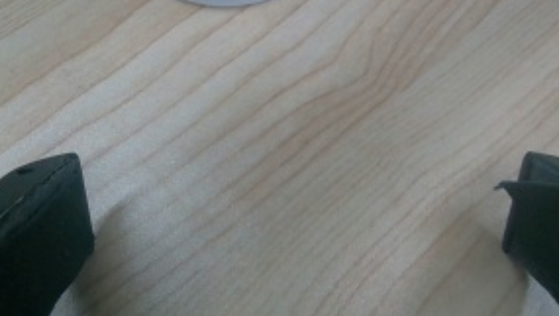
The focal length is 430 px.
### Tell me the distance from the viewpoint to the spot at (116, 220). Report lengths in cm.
Roughly 10 cm from the viewpoint.

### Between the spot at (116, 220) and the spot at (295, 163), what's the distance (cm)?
Roughly 5 cm.

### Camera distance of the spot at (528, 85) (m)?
Close to 0.12 m.

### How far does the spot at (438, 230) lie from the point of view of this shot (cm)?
The camera is 10 cm from the spot at (438, 230).

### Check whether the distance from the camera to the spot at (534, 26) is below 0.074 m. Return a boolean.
False

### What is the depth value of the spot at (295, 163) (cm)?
The depth is 11 cm.

